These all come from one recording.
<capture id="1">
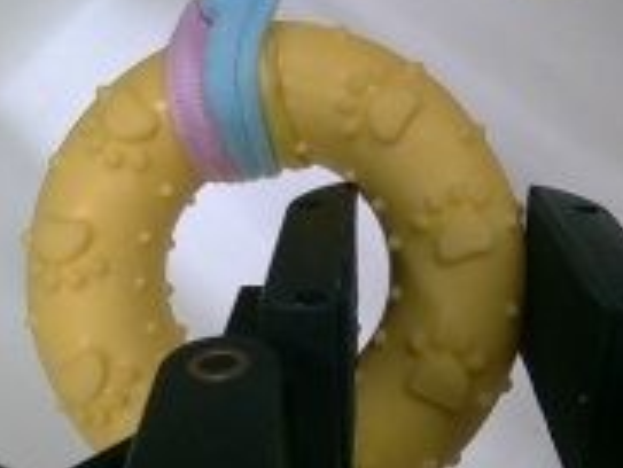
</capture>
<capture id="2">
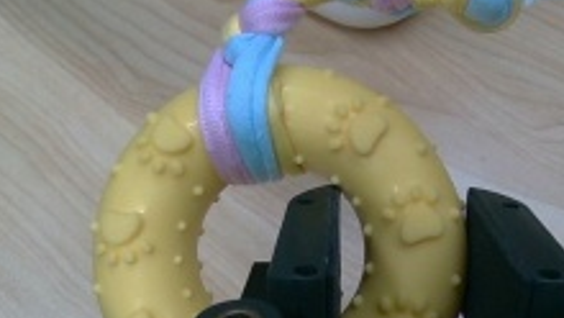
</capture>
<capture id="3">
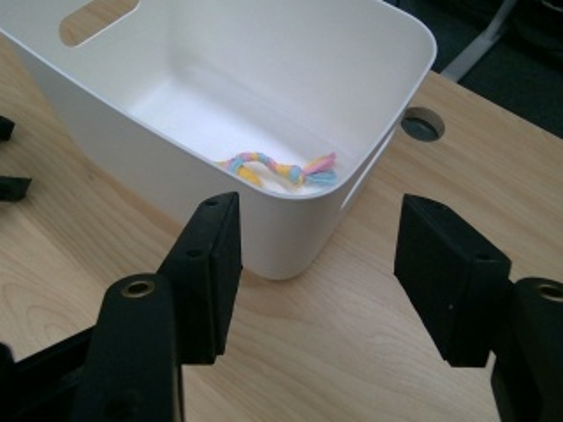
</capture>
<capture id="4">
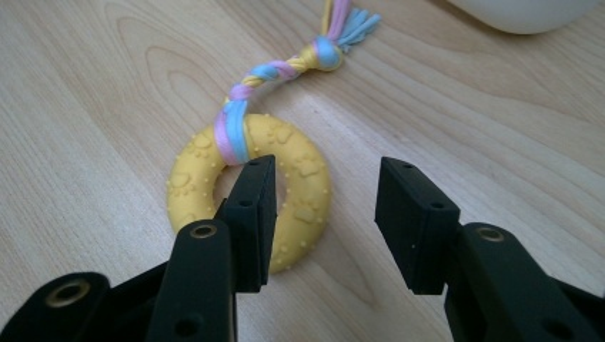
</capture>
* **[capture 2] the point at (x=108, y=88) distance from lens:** 26.0 centimeters
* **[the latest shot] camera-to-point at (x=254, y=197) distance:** 7.8 centimeters
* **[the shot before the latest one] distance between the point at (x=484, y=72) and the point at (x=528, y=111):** 21.4 centimeters
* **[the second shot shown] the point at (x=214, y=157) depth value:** 9.7 centimeters
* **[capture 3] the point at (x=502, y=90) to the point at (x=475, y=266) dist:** 156.3 centimeters
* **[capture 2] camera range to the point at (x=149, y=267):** 9.7 centimeters
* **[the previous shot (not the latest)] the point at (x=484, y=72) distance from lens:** 139.7 centimeters
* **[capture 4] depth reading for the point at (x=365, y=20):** 16.8 centimeters
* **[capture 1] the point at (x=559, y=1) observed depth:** 20.7 centimeters
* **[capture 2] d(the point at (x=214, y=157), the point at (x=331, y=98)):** 2.2 centimeters
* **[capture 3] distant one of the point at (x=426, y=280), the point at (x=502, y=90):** the point at (x=502, y=90)
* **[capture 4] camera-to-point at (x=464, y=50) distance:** 16.2 centimeters
